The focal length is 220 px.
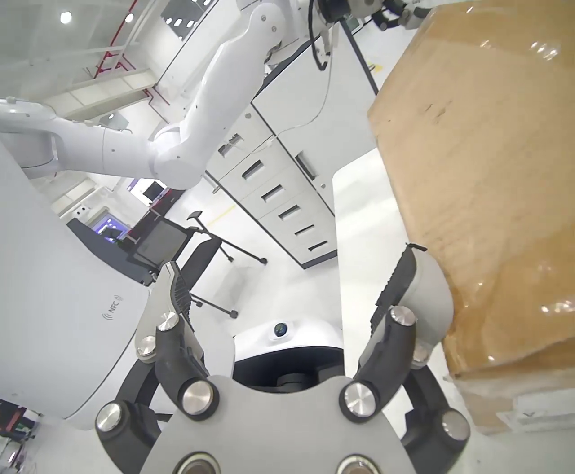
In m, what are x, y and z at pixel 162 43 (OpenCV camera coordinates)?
(-2.304, -3.852, 3.754)

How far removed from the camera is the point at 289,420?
57 mm

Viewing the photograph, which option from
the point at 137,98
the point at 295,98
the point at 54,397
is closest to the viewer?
the point at 54,397

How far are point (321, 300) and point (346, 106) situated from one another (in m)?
0.83

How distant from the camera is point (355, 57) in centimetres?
58.9

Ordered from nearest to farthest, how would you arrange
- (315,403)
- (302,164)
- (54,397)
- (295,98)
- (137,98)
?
(315,403)
(54,397)
(295,98)
(302,164)
(137,98)

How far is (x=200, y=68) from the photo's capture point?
3947 mm

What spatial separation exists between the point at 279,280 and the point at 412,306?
1.29 m

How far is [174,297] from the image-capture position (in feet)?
0.32

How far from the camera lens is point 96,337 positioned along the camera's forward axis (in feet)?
0.86

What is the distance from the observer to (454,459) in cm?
6.1

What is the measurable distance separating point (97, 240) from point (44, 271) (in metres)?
2.48

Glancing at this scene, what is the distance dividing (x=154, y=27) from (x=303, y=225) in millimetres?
5336

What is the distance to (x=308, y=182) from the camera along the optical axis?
34.64 inches

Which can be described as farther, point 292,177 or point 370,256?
point 292,177

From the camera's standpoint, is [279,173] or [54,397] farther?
[279,173]

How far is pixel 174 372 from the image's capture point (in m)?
0.07

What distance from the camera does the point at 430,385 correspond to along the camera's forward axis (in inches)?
3.12

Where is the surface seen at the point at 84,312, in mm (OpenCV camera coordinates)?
(-245, 82, 260)

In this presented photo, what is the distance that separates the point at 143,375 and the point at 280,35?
1.329 feet

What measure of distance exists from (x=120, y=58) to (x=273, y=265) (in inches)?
213.67

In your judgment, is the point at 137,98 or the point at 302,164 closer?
the point at 302,164

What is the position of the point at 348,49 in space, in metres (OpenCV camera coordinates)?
(0.183, -0.559, 0.577)
